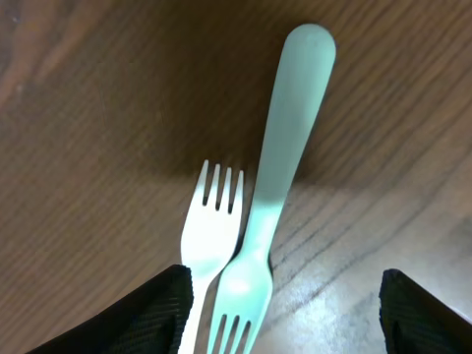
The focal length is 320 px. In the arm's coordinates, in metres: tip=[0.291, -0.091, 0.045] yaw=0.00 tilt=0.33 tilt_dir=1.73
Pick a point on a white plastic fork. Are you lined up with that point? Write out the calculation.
White plastic fork: pixel (211, 224)
Spot straight below the gripper: (291, 236)
Gap right in the picture ≈ -0.038 m
Gap up in the picture ≈ 0.006 m
Picture right, in the arm's axes = (cos(yaw), sin(yaw)) = (cos(0.00), sin(0.00)) = (1.000, 0.000)
Picture up, in the arm's axes = (-sin(yaw), cos(yaw)) = (0.000, 1.000)
Move = gap right * picture right + gap up * picture up = -0.038 * (1.000, 0.000) + 0.006 * (0.000, 1.000) = (-0.038, 0.006) m
Target = tip + move = (0.291, -0.091) + (-0.038, 0.006) = (0.253, -0.085) m
Distance to move = sqrt((-0.038)^2 + 0.006^2) = 0.038 m
Lined up (within 0.02 m)? 0.038 >= 0.02, so no
